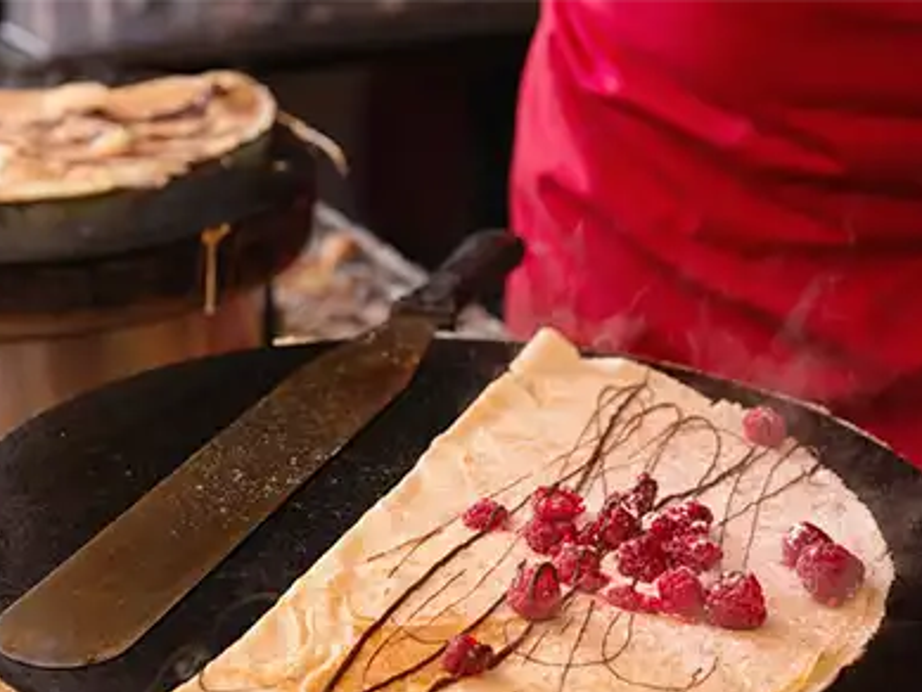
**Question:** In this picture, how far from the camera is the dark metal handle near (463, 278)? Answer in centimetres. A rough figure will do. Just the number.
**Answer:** 133

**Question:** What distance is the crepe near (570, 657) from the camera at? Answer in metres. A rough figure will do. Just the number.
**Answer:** 1.00

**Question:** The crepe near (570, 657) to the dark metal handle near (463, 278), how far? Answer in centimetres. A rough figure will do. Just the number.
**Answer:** 37

